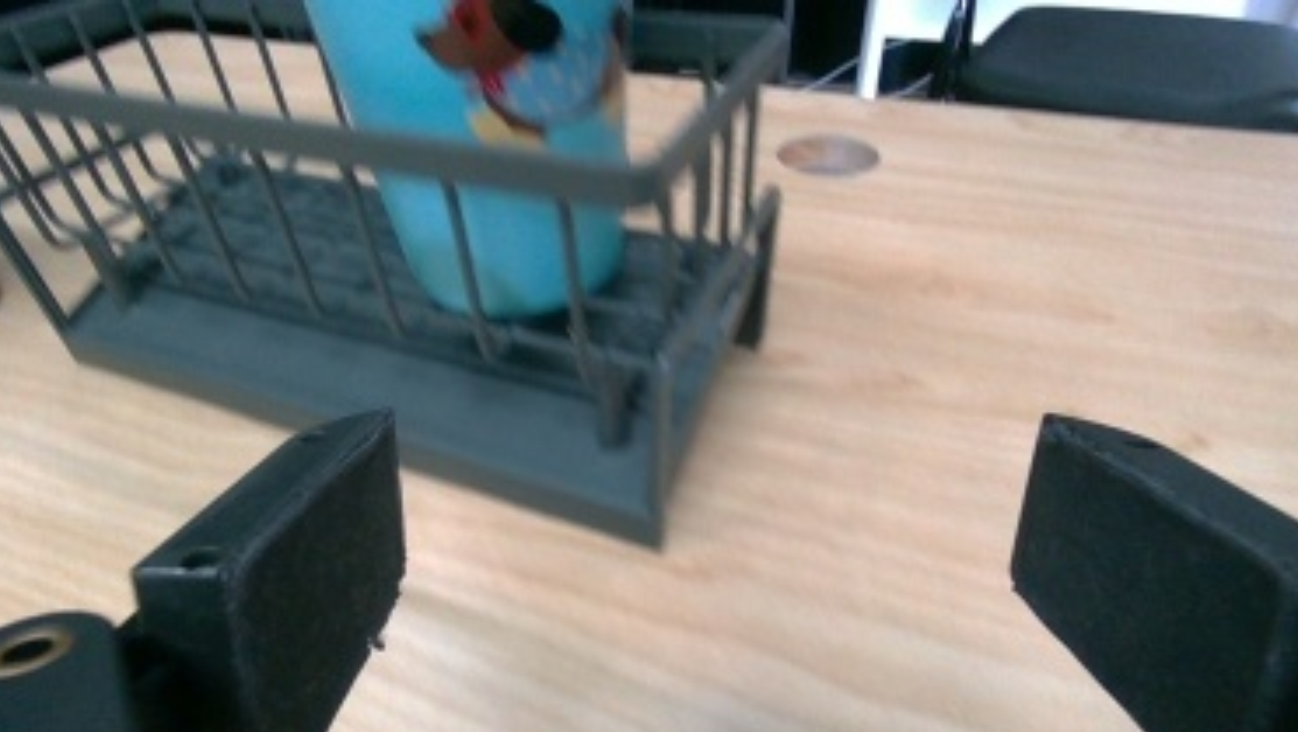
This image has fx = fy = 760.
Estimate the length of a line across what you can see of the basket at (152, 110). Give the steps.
True span ~ 24.6 cm
Edge pixels: (12, 258), (767, 282)
Span in pixels = sqrt((767 - 12)**2 + (282 - 258)**2) = 755 px
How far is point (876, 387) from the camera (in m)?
0.24
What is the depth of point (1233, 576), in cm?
6.3
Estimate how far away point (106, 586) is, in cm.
19.9
